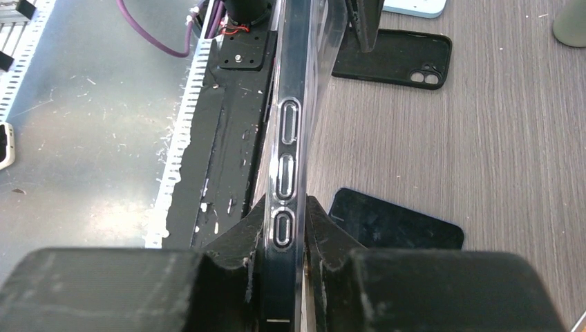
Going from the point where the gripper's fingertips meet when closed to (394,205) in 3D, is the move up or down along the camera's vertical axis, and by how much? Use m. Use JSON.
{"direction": "down", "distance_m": 0.027}

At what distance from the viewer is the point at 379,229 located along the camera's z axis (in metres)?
0.337

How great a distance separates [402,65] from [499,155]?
0.524 ft

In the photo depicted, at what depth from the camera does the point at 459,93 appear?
0.367 metres

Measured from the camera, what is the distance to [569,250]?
0.986 ft

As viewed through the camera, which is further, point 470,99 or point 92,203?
point 92,203

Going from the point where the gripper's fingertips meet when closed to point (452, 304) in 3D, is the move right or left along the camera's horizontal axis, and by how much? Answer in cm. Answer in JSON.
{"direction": "right", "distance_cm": 2.0}

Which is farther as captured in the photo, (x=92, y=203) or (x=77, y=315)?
(x=92, y=203)

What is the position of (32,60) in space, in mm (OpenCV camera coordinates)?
(-478, -193, 539)

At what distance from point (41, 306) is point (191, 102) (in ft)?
1.464

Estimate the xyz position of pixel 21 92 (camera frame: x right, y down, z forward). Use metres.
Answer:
(-0.480, -0.131, 0.520)

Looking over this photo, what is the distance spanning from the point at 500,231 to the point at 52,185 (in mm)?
610

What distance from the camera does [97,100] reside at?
0.481 metres

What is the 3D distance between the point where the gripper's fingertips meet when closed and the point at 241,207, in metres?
0.247

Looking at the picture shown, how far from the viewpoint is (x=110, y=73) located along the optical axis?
491mm

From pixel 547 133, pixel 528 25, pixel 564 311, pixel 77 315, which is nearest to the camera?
pixel 77 315

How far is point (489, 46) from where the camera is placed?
0.375 metres

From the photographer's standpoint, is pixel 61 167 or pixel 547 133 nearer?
pixel 547 133

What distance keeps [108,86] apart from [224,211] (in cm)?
30.1

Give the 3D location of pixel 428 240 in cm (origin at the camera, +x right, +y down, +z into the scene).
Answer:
(14.5, 8.0, 32.3)

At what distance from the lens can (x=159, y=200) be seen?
16.11 inches

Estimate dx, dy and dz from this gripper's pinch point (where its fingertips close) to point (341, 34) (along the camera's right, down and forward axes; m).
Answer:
(0.030, -0.093, 0.021)

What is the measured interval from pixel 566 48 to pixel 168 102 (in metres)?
0.527

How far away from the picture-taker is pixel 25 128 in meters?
0.495

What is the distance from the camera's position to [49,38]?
54.6 centimetres

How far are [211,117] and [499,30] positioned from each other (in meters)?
0.398

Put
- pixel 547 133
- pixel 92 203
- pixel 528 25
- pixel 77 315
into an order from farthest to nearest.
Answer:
pixel 92 203
pixel 528 25
pixel 547 133
pixel 77 315
